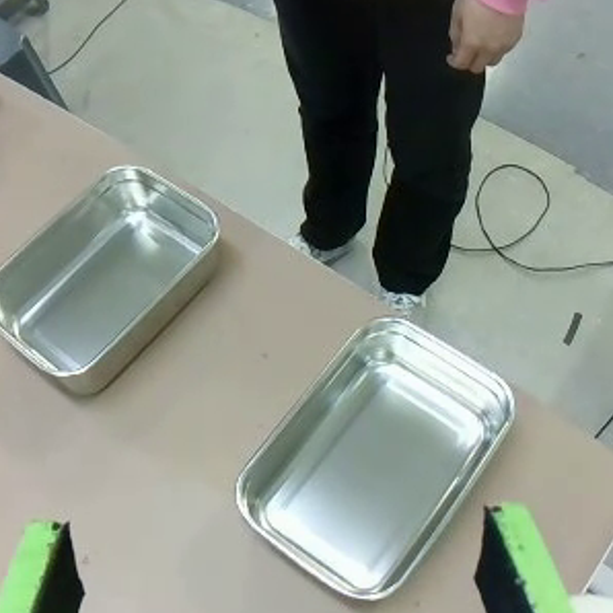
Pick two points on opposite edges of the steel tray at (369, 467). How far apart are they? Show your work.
True size ≈ 13.3 cm
Opposite edges: (303, 399), (453, 512)
Apparent size = √((453 − 303)² + (512 − 399)²) = 188 px
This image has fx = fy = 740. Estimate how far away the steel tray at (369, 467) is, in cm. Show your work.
Depth = focal length × true size ÷ apparent size = 740 × 13.3 ÷ 188 = 52.4 cm
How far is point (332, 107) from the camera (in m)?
1.26
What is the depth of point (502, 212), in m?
1.74
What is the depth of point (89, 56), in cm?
222.4
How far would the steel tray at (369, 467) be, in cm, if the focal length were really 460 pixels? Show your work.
Depth = focal length × true size ÷ apparent size = 460 × 13.3 ÷ 188 = 32.5 cm
